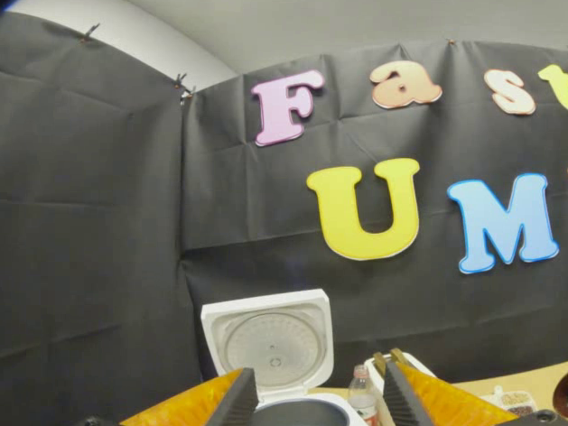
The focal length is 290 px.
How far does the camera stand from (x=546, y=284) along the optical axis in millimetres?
566

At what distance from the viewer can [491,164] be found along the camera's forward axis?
702 mm

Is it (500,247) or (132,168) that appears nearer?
(500,247)

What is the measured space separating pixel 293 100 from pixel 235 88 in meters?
0.307

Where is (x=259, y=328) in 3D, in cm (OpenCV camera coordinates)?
(-5.1, 24.5, 50.5)

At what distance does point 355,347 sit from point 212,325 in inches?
19.91

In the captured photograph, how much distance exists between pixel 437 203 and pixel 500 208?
0.658ft

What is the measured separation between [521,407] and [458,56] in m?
1.262

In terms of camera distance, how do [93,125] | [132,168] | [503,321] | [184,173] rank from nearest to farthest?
[503,321] < [93,125] < [132,168] < [184,173]

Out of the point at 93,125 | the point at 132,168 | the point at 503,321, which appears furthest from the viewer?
the point at 132,168

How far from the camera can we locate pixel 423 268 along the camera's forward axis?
739 mm

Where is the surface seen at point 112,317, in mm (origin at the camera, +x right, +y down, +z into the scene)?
(-510, 320, 680)

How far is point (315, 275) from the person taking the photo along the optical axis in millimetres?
845

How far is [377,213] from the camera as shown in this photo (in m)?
0.817

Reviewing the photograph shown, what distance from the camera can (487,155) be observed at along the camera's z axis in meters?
0.710

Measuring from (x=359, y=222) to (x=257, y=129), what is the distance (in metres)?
0.538

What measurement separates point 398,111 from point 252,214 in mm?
621

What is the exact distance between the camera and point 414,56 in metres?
0.855

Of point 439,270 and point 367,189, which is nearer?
point 439,270

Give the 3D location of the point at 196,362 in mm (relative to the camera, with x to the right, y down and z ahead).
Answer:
(-335, 596, 878)

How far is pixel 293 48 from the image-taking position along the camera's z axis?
2412 millimetres

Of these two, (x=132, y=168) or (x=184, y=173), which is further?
(x=184, y=173)

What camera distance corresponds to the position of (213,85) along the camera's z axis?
3.899 ft
